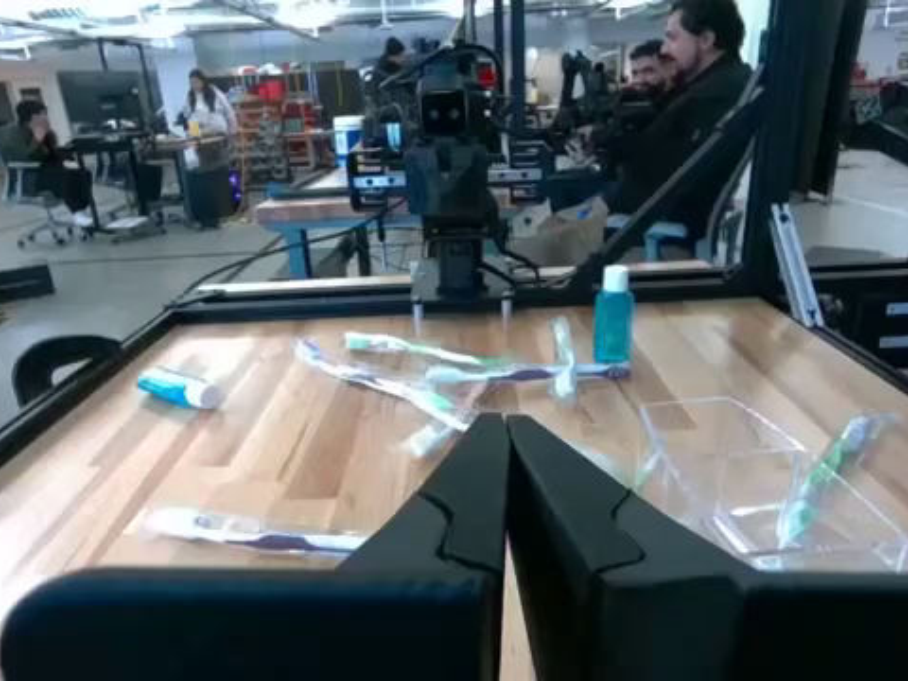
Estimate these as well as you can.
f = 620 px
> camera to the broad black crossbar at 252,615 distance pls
3.5 centimeters
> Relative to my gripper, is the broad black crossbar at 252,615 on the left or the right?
Left
